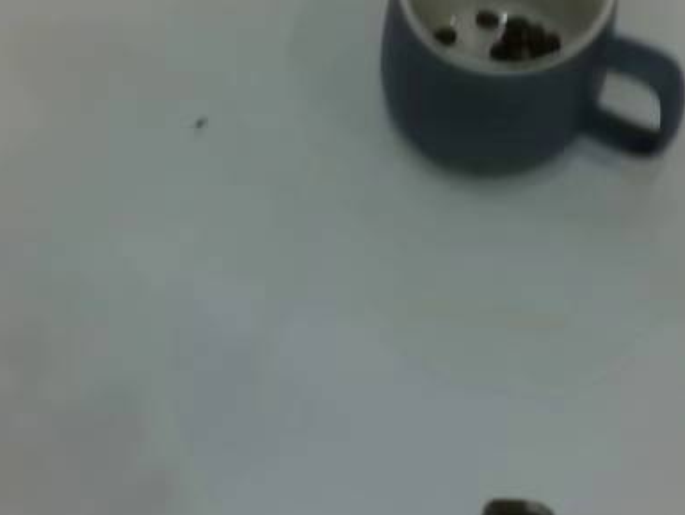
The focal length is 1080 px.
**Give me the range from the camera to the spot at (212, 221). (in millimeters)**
460 mm

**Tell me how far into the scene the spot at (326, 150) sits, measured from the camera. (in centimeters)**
47.0 cm

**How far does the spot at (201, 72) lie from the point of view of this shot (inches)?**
19.1 in

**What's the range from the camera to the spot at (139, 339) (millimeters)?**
444 mm

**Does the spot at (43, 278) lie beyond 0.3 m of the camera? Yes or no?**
yes

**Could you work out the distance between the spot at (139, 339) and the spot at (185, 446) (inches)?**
1.9 in

